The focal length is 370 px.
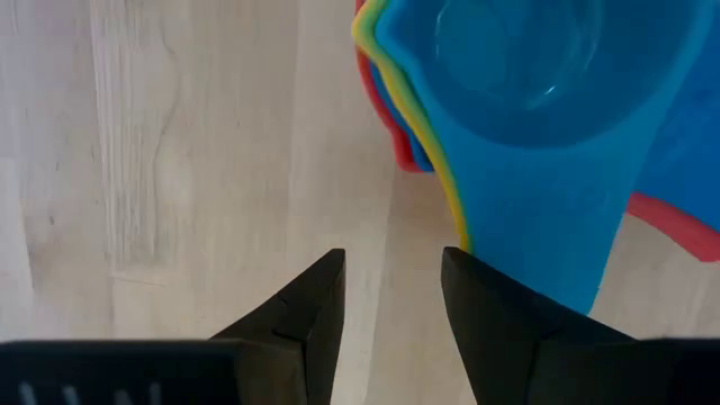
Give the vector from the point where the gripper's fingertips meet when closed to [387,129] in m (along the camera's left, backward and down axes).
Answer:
(0.000, -0.045, -0.052)

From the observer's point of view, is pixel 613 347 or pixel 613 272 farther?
pixel 613 272

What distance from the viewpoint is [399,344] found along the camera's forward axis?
17.7 cm

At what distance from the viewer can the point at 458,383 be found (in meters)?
0.178

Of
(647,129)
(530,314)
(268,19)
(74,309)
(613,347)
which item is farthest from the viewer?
(74,309)

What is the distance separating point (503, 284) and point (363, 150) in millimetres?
94

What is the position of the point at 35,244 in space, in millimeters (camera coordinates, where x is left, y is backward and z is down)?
(171, -188, 20)

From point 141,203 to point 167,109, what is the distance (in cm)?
4.8

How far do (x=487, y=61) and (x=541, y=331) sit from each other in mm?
99

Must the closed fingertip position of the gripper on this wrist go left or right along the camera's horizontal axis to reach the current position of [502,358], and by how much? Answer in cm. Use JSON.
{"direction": "right", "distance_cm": 1.7}

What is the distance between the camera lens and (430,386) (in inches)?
7.10

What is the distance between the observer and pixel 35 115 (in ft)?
0.563

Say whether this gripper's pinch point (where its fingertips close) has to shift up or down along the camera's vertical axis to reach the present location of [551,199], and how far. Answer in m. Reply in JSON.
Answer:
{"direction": "up", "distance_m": 0.021}

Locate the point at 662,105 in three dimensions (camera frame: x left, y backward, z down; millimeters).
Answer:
(-79, -95, -27)

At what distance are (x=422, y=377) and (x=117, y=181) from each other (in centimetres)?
17.7

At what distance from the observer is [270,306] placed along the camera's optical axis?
0.070 m

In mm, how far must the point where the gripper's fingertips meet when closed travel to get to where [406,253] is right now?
57

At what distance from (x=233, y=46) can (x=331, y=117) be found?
51 millimetres

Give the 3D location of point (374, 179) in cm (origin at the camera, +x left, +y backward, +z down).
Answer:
(-0.5, -16.0, -1.2)

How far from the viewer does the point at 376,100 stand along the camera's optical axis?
151 millimetres

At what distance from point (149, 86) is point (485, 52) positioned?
0.144m

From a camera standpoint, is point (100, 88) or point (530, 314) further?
point (100, 88)

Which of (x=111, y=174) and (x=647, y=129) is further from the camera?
(x=111, y=174)

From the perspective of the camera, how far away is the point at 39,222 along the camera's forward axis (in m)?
0.185

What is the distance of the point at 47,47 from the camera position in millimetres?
163

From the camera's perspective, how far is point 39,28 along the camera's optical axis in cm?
16.2

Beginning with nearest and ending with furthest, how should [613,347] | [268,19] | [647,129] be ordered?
[613,347]
[647,129]
[268,19]
